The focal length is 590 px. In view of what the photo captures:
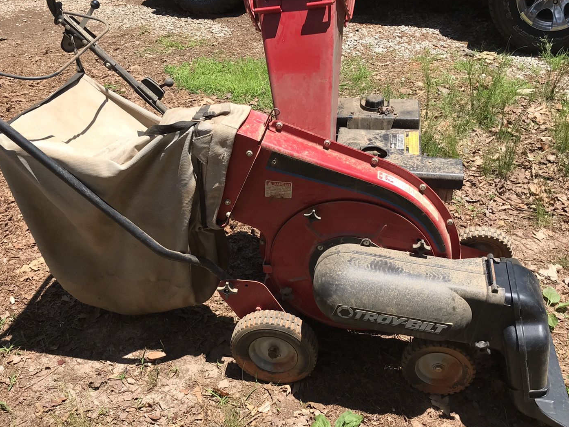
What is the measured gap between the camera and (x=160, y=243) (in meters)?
3.02

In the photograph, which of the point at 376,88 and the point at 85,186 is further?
the point at 376,88

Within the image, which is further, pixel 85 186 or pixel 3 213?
pixel 3 213

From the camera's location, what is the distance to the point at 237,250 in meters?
4.10

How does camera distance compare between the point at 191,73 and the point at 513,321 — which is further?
the point at 191,73

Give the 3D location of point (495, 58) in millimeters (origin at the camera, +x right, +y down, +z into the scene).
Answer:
(2147, -1577, 6033)

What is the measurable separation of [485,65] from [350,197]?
3.80 metres

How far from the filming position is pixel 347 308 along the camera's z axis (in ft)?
8.74

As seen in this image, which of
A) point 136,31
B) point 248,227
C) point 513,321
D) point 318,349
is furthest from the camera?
point 136,31

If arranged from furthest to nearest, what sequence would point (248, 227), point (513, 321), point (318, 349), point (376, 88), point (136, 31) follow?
point (136, 31)
point (376, 88)
point (248, 227)
point (318, 349)
point (513, 321)

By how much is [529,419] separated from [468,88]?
134 inches

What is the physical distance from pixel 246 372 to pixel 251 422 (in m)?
0.30

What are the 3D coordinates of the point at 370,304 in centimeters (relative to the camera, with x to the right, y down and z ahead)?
(38, 40, 264)

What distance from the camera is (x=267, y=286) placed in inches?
126

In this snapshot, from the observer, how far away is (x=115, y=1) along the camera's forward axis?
760cm

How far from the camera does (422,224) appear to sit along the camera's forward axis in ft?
9.27

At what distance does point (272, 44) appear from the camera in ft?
11.1

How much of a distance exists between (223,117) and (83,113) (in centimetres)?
94

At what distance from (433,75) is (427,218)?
11.1 ft

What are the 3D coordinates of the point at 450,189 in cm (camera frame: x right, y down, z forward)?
(91, -13, 323)

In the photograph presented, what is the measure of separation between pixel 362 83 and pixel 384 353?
311 centimetres

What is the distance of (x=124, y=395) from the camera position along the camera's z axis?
126 inches

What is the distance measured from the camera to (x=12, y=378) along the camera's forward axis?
10.9ft
